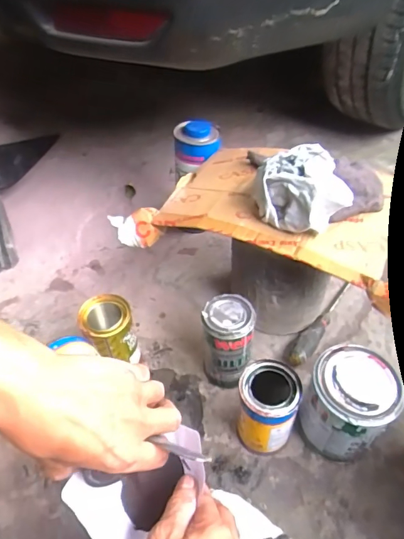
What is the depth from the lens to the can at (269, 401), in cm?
55.2
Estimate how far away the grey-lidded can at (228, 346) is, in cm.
61.8
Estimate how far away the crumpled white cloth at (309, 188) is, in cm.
57.2
